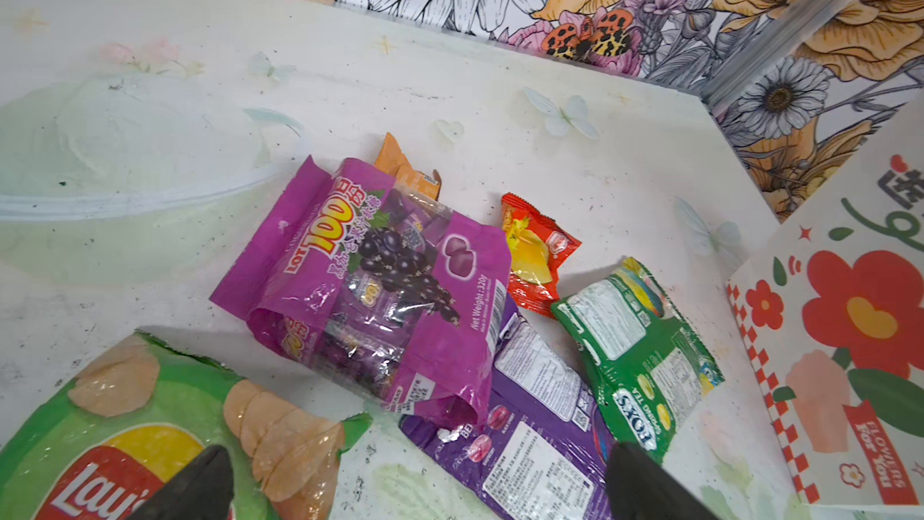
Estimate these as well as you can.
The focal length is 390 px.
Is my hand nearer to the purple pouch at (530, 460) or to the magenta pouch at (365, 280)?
The magenta pouch.
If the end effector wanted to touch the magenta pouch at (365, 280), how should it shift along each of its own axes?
Left: 1.4 in, down: 1.3 in and forward: 5.4 in.
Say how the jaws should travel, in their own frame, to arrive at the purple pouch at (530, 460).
Right: 2.7 in, down: 5.6 in and forward: 4.2 in.
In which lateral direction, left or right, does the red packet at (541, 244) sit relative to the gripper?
Right.
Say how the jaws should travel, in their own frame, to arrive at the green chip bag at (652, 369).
Right: 7.4 in, down: 5.4 in and forward: 7.1 in.
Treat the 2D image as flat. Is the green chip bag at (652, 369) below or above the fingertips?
Above.
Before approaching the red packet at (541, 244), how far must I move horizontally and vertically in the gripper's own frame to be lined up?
Right: 4.3 in and down: 2.7 in.
